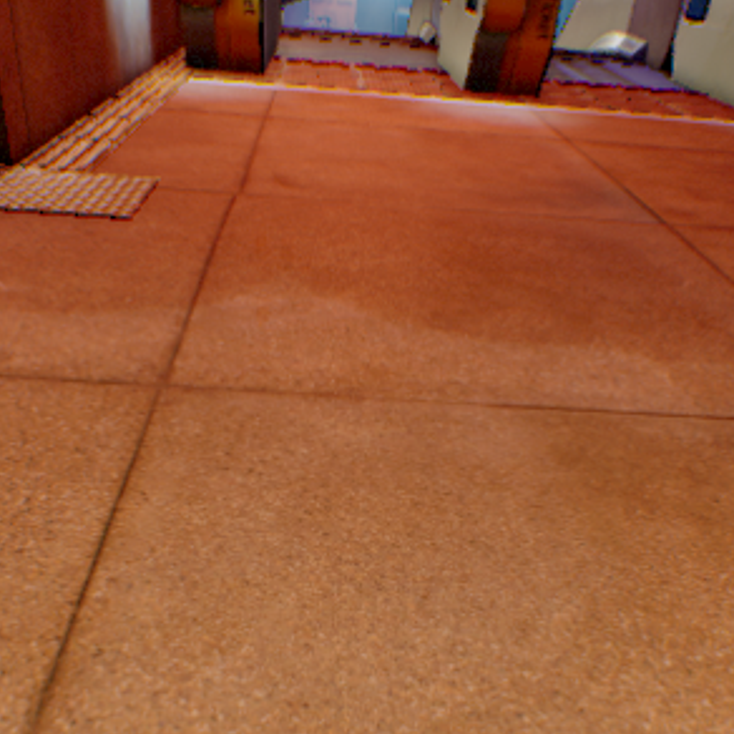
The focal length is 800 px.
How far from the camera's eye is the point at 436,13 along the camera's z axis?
8285 mm

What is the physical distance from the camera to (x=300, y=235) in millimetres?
2591

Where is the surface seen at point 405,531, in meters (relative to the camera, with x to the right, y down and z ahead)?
(0.06, 0.26, 1.22)

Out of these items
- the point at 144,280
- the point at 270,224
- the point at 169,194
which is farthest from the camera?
the point at 169,194

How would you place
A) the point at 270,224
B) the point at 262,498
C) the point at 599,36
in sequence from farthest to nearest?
the point at 599,36 > the point at 270,224 > the point at 262,498

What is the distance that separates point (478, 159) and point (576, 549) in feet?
9.44

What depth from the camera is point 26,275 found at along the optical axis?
2.09 m

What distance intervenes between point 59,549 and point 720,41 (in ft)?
21.7

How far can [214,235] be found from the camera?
252 cm

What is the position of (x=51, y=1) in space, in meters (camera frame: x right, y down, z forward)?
(-1.23, -1.36, 3.42)

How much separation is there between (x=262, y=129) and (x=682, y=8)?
4672 mm

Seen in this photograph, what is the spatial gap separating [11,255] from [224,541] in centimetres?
139

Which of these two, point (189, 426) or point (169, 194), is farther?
point (169, 194)

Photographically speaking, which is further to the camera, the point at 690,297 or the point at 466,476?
the point at 690,297

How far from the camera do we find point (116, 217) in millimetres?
2568

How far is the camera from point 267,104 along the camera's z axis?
4.71m

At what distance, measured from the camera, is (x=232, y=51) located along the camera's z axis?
17.9 ft

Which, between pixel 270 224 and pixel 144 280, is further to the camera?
pixel 270 224

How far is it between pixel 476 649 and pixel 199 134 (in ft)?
10.7

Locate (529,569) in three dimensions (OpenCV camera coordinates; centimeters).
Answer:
(24, 30, 116)

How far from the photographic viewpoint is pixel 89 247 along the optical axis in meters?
2.32

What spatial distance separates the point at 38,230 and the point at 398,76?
424 cm

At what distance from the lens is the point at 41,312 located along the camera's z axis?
1.88m
